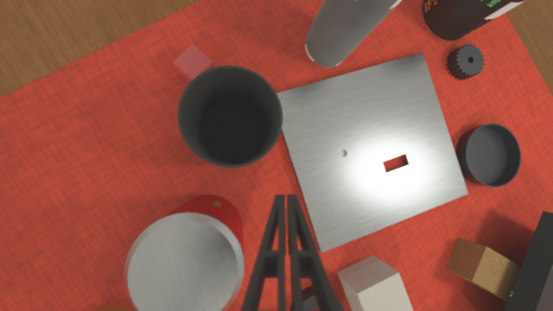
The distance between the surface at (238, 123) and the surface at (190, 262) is 15.3 centimeters.
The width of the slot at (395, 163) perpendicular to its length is 1.4 centimeters.
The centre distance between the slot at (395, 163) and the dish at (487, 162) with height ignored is 12.9 centimeters.
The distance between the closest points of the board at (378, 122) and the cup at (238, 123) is 1.3 centimeters.
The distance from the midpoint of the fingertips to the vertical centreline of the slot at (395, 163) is 16.4 centimeters.
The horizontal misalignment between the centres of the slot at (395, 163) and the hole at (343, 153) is 6.7 centimeters.
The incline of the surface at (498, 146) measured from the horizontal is 0 deg.
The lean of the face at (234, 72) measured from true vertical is 2 deg.
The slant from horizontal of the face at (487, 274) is 0 deg.
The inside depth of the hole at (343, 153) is 0.3 centimeters.
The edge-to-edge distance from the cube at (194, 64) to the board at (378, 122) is 6.5 centimeters.
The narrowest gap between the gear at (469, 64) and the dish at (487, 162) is 6.2 centimeters.
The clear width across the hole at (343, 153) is 0.8 centimeters.
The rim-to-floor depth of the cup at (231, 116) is 8.3 centimeters.
